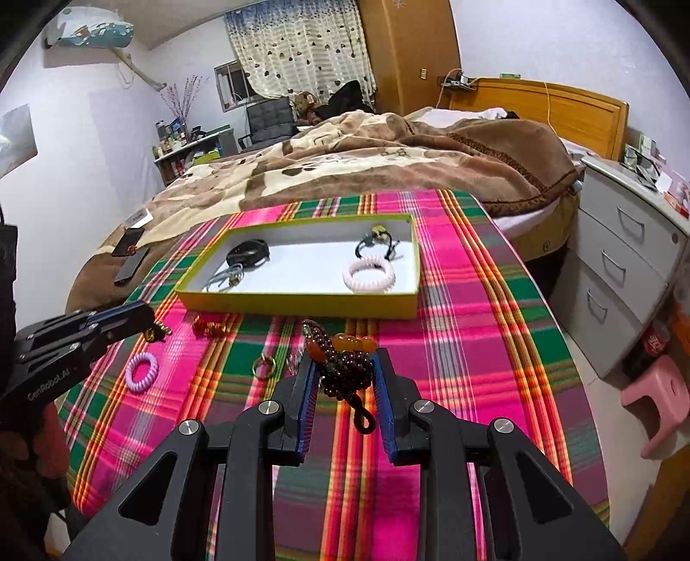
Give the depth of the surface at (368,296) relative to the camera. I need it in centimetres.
22.8 centimeters from the camera.

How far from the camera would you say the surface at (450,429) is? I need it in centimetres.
6.2 centimeters from the camera.

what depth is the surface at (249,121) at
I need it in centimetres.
The camera is 212.0 centimeters from the surface at (249,121).

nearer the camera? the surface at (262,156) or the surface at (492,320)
Looks like the surface at (492,320).

